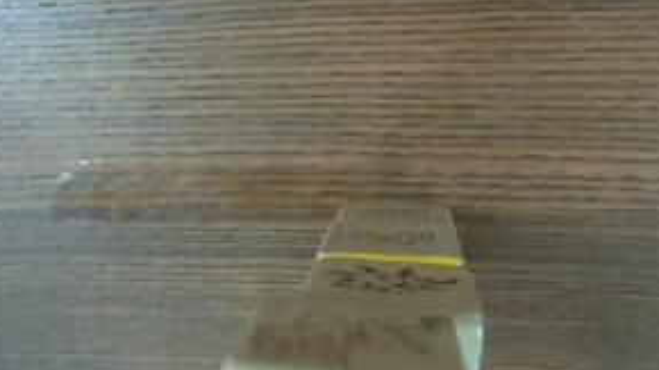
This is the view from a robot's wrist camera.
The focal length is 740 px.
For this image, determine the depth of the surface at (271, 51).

Roughly 8.0 in

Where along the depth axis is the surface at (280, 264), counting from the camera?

Roughly 8.4 in

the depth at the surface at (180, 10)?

Roughly 8.1 in

